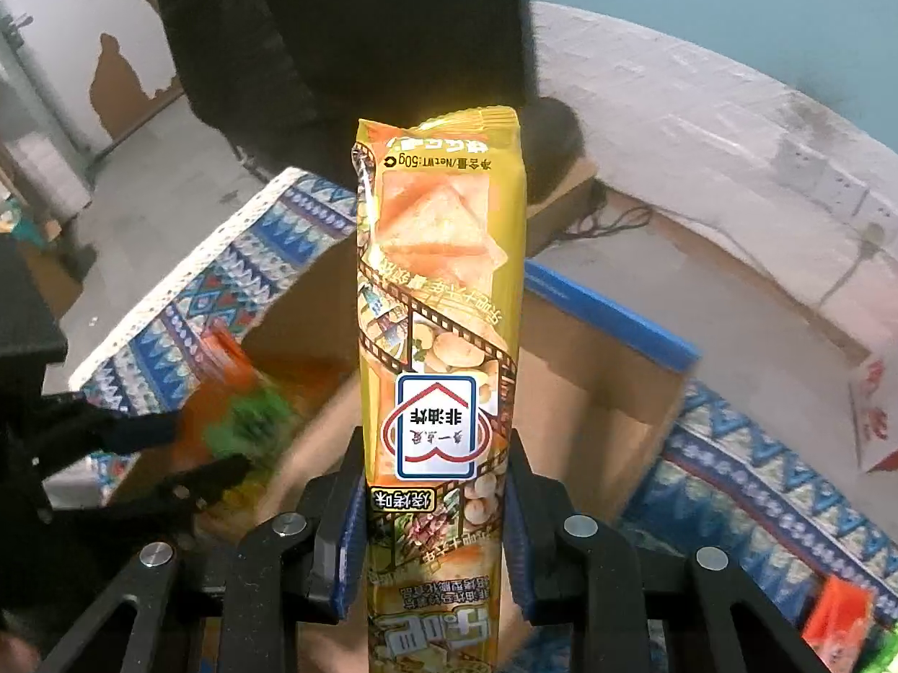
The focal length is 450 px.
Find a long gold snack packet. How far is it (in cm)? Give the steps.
Pixel: (444, 188)
Edges: (364, 442), (508, 438)
Apparent size = √((508 − 364)² + (442 − 438)²) = 144 px
True size ≈ 3.1 cm
Distance = focal length × true size / apparent size = 450 × 3.1 / 144 = 9.7 cm
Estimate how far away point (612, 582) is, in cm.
6.0
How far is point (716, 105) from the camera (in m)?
0.544
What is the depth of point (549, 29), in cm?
65.9
